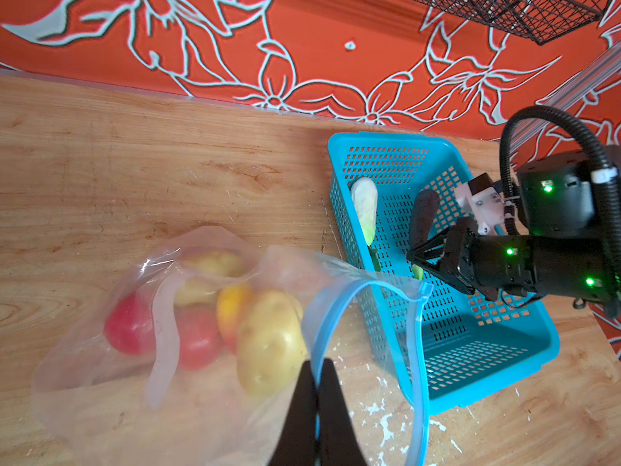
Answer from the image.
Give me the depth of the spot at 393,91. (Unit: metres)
about 0.560 m
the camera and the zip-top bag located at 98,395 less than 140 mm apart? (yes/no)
no
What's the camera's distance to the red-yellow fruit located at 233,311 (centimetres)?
about 28.0 cm
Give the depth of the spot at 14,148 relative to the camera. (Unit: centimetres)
about 35.6 cm
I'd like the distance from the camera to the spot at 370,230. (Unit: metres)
about 0.407 m
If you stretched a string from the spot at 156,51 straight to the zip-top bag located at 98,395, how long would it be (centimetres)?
about 46.3 cm
